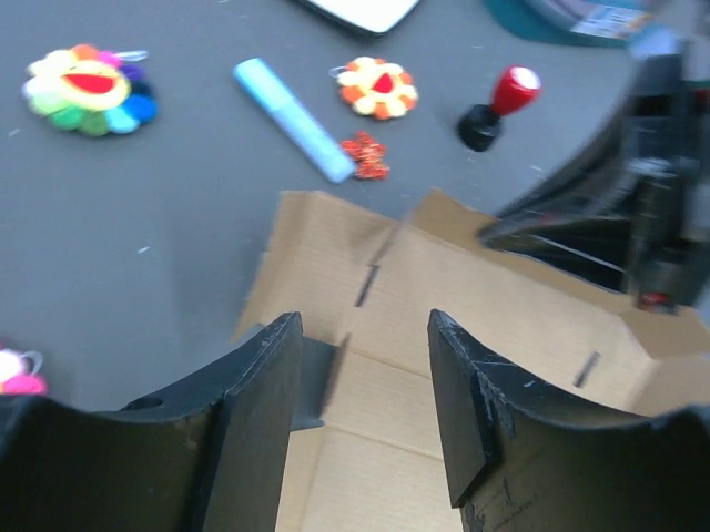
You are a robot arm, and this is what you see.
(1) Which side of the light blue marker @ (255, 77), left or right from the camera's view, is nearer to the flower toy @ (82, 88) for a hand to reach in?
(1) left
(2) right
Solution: (1) left
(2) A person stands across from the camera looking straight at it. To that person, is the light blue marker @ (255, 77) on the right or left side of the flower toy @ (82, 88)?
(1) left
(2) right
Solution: (1) left
